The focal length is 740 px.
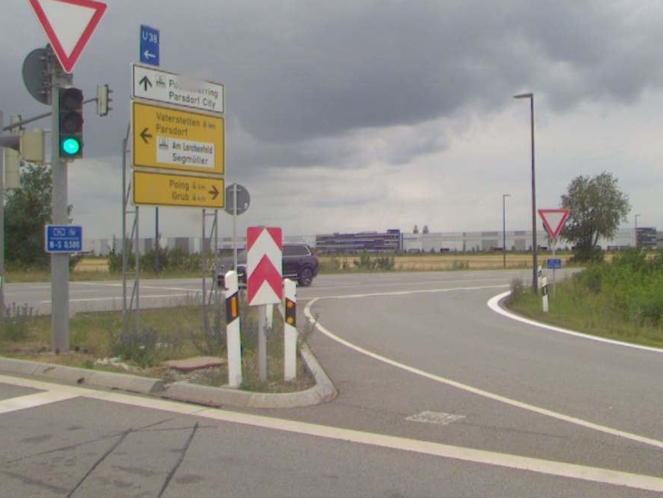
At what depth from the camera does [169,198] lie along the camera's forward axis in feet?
42.6

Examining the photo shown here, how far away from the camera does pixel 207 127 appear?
13.7 meters

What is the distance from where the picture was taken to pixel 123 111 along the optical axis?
41.0ft

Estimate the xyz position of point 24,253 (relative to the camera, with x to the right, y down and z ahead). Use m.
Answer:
(-16.42, 0.22, 40.67)

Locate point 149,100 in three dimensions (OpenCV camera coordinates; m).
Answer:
(-3.08, -2.43, 12.72)

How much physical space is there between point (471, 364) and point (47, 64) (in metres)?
6.93

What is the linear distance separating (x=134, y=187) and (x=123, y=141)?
2.66ft

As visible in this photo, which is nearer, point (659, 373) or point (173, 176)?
point (659, 373)

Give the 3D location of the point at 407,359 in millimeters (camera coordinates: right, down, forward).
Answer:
(1028, 1423, 9950)

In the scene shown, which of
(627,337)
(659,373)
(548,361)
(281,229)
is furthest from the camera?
(627,337)

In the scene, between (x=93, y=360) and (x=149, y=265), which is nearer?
(x=93, y=360)

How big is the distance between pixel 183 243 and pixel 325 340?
36540mm

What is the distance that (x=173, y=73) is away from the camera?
13.1 meters

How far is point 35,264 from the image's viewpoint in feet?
134

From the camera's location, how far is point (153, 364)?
8.38 meters

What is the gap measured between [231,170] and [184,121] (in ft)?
4.02

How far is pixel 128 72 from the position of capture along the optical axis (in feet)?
40.8

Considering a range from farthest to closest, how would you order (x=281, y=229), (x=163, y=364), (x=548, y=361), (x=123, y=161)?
(x=123, y=161), (x=548, y=361), (x=163, y=364), (x=281, y=229)

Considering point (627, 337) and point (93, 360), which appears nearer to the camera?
point (93, 360)

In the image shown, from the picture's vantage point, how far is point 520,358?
10.4 metres

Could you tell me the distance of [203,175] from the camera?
13666 mm

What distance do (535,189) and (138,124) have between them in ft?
56.2

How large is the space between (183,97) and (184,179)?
1396mm
